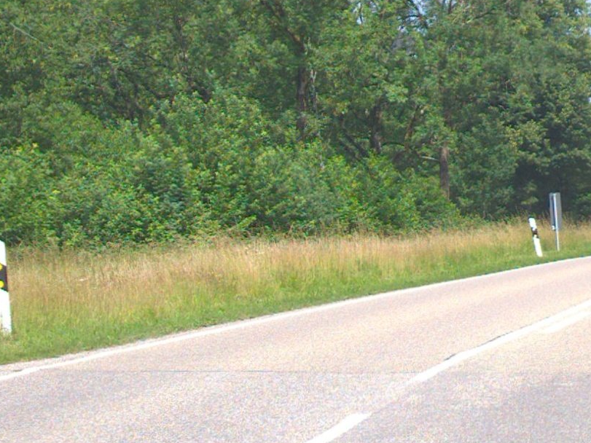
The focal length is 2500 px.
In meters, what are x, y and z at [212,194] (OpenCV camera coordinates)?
(-2.36, -0.76, 71.39)

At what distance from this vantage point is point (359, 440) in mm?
15624

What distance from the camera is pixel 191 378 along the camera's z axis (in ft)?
67.6

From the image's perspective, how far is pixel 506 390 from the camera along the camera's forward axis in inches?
760

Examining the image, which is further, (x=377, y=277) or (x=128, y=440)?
(x=377, y=277)

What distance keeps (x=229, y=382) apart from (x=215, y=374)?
96cm

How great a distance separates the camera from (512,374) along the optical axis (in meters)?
20.7

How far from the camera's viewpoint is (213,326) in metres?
27.9

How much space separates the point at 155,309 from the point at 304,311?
3.16 meters

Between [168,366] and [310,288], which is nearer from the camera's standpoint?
[168,366]

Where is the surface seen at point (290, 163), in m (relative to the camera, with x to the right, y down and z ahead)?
(-0.14, -1.72, 74.27)

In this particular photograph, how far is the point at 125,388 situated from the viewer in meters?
19.8

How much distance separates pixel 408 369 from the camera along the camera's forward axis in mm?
21405

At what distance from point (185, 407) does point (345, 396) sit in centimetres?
150

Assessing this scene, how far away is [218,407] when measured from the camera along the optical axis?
18.1 meters

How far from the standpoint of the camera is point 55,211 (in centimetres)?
6267

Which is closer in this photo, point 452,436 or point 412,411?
point 452,436

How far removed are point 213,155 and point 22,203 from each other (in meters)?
14.2

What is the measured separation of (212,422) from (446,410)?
1749 mm

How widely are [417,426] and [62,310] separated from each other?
9.52 meters

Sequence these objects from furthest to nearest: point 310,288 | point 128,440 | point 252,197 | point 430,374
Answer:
point 252,197, point 310,288, point 430,374, point 128,440

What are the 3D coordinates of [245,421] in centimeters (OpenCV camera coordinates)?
(-34, 136, 1710)

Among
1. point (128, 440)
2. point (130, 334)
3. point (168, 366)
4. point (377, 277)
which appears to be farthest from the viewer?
point (377, 277)
